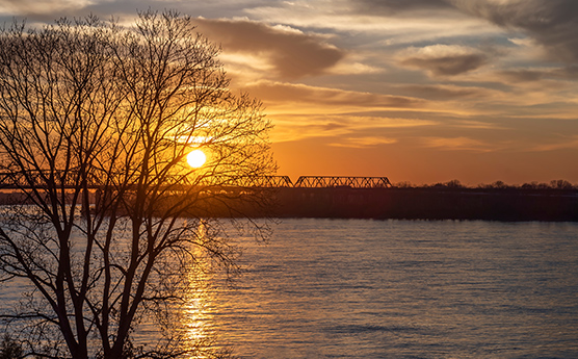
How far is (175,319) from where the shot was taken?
53203mm

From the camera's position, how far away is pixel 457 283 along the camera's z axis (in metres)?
73.7

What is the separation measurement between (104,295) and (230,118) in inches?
365

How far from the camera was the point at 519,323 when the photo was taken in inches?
2085

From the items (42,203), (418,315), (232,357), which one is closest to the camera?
(42,203)

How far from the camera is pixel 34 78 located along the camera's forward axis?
3130 cm

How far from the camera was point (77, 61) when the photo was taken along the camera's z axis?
104ft

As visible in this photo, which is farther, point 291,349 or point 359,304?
point 359,304

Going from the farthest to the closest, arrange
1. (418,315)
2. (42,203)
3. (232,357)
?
(418,315) > (232,357) > (42,203)

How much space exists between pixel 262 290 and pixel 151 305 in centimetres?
1160

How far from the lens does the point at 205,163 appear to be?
32.7m

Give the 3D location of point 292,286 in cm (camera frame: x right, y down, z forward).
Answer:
(32, 1009, 7172)

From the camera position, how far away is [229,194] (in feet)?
107

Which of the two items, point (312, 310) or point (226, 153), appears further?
point (312, 310)

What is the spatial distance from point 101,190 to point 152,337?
1734cm

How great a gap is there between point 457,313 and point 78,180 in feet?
114

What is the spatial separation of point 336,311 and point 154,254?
29.4m

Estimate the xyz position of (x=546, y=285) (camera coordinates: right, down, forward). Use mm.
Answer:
(24720, 10163, 73722)

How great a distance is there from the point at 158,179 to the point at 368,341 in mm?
19253

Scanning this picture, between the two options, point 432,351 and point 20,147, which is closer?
point 20,147

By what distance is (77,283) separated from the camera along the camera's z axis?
5895 centimetres

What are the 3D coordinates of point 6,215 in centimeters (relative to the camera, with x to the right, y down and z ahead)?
(-1217, 157, 3225)

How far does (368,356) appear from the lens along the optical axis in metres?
41.4
